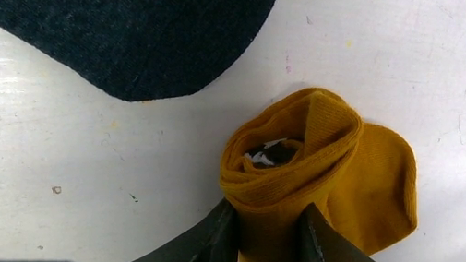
Is the mustard sock still farther away than 38 millimetres along the line the tool tip is pointing? Answer: nope
Must the jaws be moved left so they line up with the mustard sock? Answer: nope
